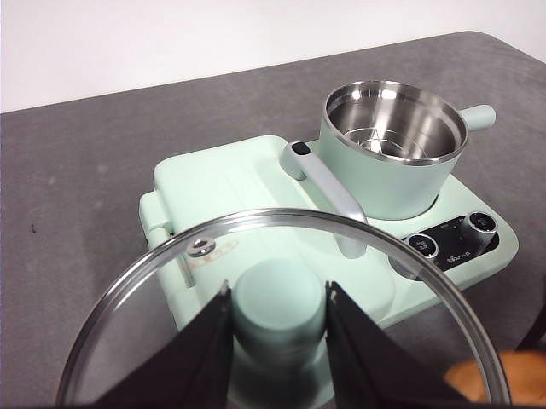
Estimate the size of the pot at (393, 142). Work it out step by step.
Real size ≈ 14.3 cm
Edge pixels: (320, 133), (453, 167)
Size in the image = √((453 − 320)² + (167 − 133)²) = 137 px
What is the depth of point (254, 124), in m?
0.641
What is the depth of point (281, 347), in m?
0.107
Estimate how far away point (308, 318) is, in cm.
10.7
